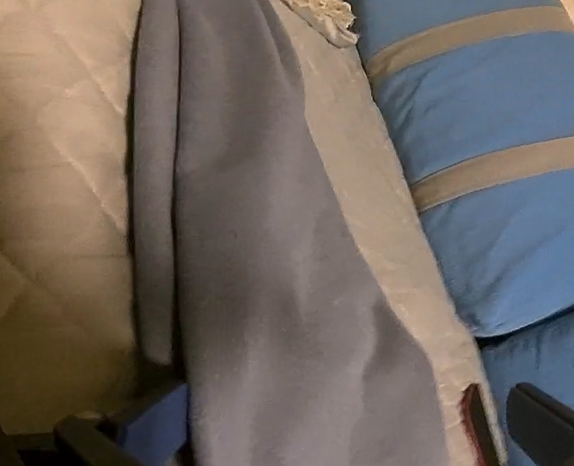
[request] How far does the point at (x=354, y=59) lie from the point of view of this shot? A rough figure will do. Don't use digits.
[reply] seventy centimetres
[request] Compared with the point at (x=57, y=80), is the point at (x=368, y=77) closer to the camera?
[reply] nope
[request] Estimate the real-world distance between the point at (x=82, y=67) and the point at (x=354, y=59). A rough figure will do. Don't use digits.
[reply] fifty-seven centimetres
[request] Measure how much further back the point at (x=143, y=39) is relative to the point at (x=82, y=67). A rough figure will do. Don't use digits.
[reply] four centimetres
